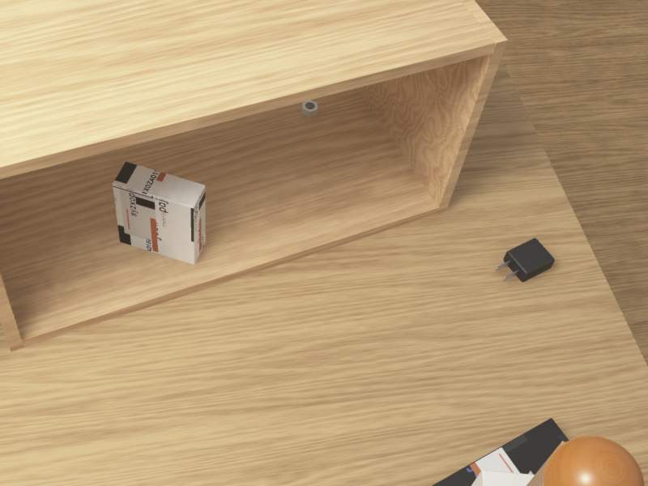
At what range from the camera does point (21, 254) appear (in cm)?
78.4

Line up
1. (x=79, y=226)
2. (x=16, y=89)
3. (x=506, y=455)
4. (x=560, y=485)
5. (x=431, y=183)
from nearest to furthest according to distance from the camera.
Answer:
(x=560, y=485) → (x=16, y=89) → (x=506, y=455) → (x=79, y=226) → (x=431, y=183)

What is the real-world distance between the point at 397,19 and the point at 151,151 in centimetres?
30.4

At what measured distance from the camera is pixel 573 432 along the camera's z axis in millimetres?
753

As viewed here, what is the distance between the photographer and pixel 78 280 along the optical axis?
2.542ft

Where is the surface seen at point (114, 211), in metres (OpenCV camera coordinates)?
(-0.200, -0.031, 0.826)

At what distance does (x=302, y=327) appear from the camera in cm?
78.5

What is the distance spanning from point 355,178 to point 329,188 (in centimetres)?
3.1

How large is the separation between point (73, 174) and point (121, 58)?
0.772 feet

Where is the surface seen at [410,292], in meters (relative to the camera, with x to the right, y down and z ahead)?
(0.082, 0.047, 0.822)

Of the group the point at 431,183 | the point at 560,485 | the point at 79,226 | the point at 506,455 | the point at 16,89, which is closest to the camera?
the point at 560,485

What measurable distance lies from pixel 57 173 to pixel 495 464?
0.492 m

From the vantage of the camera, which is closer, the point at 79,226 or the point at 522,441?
the point at 522,441

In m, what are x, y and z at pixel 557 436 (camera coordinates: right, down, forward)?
(0.197, 0.163, 0.726)

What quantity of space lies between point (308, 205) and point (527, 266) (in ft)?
0.729

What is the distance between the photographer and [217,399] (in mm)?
733

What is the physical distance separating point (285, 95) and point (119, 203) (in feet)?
0.674

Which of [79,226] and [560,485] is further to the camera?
[79,226]

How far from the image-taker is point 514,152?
3.110 feet

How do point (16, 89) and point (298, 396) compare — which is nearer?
point (16, 89)

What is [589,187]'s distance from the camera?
2167 mm

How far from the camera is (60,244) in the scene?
796 millimetres

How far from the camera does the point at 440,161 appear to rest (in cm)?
84.3
